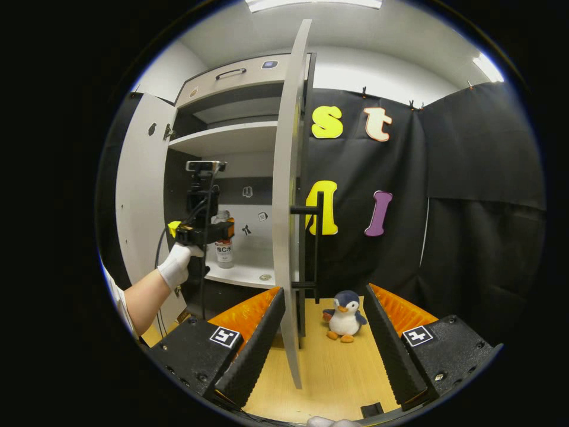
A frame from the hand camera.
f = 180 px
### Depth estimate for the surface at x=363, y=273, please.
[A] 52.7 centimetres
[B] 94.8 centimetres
B

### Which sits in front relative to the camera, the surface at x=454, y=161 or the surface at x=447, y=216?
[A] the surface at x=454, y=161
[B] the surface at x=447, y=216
A

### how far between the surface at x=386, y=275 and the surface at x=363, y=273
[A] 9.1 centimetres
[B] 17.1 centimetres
B

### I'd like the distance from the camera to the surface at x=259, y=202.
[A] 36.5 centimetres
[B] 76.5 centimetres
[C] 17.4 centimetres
B

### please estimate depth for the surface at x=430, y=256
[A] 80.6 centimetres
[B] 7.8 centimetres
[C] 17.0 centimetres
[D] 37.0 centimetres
A

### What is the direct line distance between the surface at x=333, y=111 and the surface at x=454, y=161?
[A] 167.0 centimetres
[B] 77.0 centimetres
B

